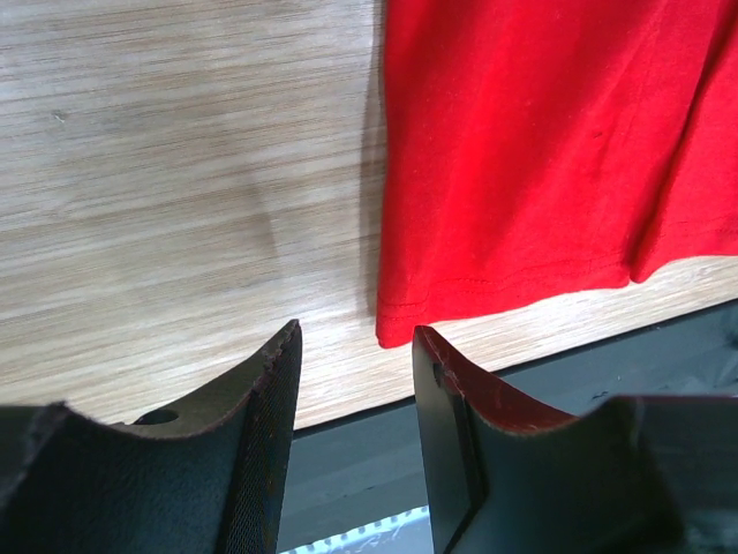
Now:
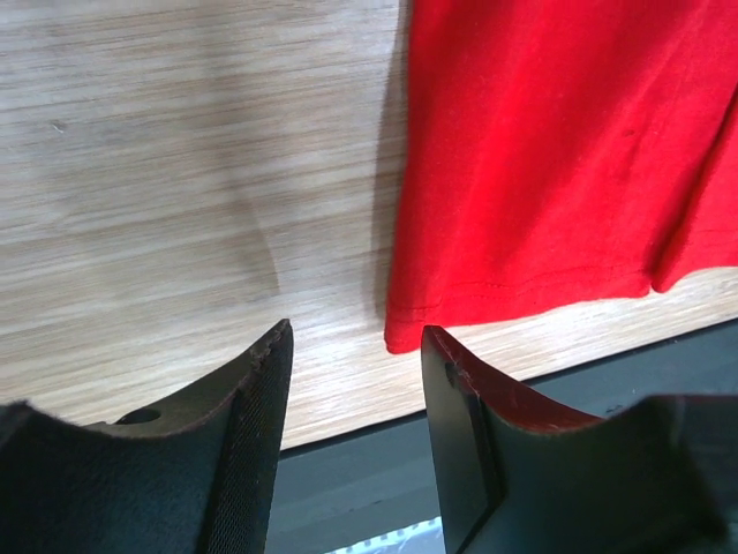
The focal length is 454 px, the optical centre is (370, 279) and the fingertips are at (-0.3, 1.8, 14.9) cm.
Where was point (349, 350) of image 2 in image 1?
[340, 335]
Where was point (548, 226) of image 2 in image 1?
[526, 224]
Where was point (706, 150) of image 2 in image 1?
[672, 148]
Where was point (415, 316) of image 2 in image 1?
[403, 313]
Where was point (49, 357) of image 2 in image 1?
[50, 341]
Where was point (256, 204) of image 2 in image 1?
[249, 191]
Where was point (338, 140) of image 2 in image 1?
[326, 129]
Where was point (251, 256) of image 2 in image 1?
[245, 242]
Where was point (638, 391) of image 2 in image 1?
[622, 379]
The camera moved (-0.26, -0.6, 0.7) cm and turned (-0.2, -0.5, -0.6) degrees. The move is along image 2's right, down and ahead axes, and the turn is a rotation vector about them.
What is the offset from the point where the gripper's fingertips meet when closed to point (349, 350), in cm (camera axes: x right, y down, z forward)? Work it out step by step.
Match in image 1: (340, 335)
Lens distortion: small
With the camera's turn undone = (340, 335) rotated by (0.2, 0.5, 0.6) degrees = (343, 333)
Shift in y = 333 − 350 = -17 px
Pixels from centre = 333 − 279 = 54 px
Depth = (focal length × move down − pixels from centre × move ahead) ÷ shift = (454 × (-0.6) − 54 × 0.7) ÷ (-17) = (-272.4 − 37.8) ÷ (-17) = -310.2 ÷ (-17) = 18.2 cm
Right of the camera = (x − centre x) × depth ÷ focal length = (349 − 370) × 18.2 ÷ 454 = -0.8 cm
Down from the camera = (y − centre y) × depth ÷ focal length = (350 − 279) × 18.2 ÷ 454 = 2.8 cm
From the fingertips = (right, down, depth) − fingertips = (-0.8, 2.8, 18.2) − (-0.3, 1.8, 14.9) = (-0.5, 1.0, 3.3) cm
Would the fingertips close on that exact spot? no
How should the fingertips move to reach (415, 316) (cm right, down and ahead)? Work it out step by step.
Match in image 1: (403, 313)
Lens distortion: small
With the camera's turn undone = (403, 313) rotated by (0.2, 0.5, 0.6) degrees = (407, 312)
Shift in x = 407 − 415 = -8 px, too small to triangulate
Depth ≈ 16.9 cm
Right of the camera = (x − centre x) × depth ÷ focal length = (415 − 370) × 16.9 ÷ 454 = 1.7 cm
Down from the camera = (y − centre y) × depth ÷ focal length = (316 − 279) × 16.9 ÷ 454 = 1.4 cm
From the fingertips = (right, down, depth) − fingertips = (1.7, 1.4, 16.9) − (-0.3, 1.8, 14.9) = (2.0, -0.4, 2.0) cm
Would the fingertips close on that exact spot? no
